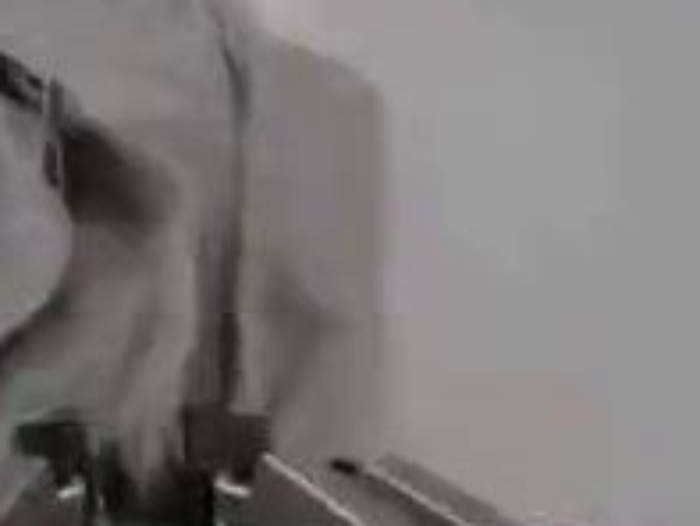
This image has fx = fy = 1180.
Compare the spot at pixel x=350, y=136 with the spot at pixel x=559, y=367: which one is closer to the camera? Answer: The spot at pixel x=559, y=367
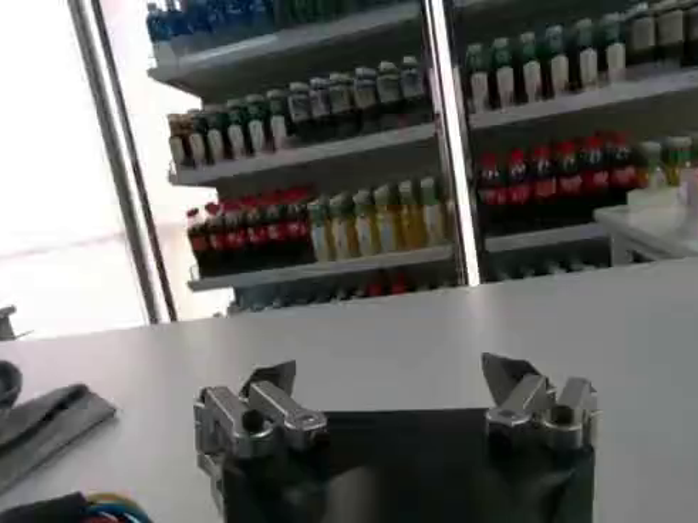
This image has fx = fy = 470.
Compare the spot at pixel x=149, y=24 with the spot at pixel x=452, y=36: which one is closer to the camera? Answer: The spot at pixel x=452, y=36
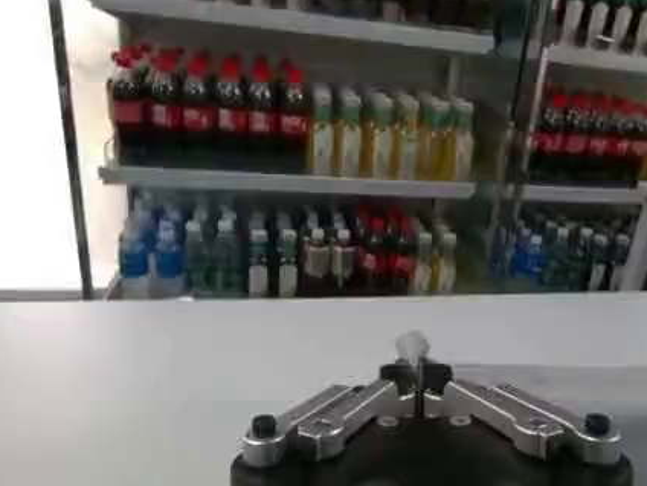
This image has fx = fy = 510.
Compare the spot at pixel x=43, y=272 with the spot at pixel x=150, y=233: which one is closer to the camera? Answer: The spot at pixel x=150, y=233
